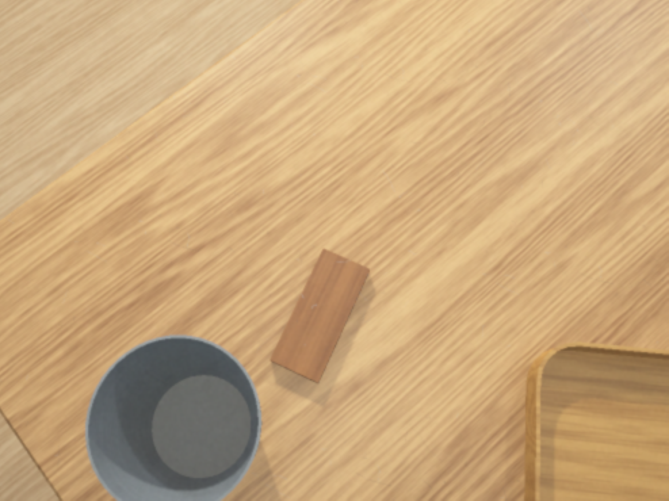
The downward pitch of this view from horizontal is 75 deg.
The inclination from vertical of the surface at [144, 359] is 8 deg.
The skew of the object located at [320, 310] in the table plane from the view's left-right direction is 65 deg.
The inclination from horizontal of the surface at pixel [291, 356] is 0 deg.
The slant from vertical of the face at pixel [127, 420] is 11 deg.
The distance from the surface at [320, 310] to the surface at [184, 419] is 8 cm.
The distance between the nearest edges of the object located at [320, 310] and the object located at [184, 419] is 2 cm.
